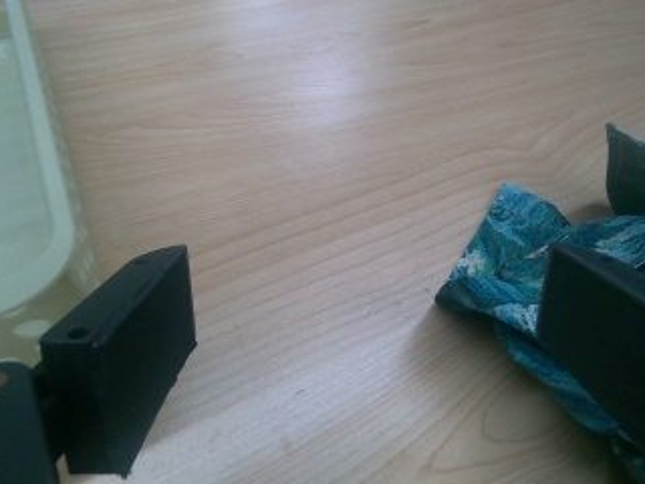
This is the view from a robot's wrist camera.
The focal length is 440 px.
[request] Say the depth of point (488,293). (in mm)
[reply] ~160 mm
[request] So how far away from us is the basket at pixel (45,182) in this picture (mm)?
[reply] ~124 mm
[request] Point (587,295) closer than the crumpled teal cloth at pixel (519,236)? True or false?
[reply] true
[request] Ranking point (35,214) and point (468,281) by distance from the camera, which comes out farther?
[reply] point (35,214)
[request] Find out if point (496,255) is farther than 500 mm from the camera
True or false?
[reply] false
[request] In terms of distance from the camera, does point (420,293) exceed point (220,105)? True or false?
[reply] false
